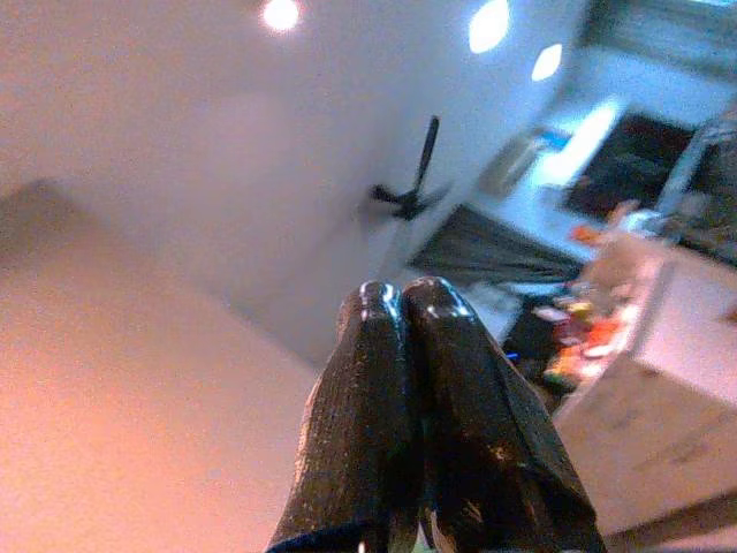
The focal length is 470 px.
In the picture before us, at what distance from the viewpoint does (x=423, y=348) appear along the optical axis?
76 mm

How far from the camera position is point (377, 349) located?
6.8cm

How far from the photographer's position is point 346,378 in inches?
2.54

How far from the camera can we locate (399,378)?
6.6cm

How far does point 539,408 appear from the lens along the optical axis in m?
0.068

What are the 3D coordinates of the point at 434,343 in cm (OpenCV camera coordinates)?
(1.1, 1.1, 7.4)

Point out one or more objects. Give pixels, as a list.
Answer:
- dark hook (409, 207)
- grey wall (173, 173)

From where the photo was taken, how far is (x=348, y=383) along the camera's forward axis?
2.52 inches

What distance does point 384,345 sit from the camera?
0.069 meters

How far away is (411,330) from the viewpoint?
0.080m
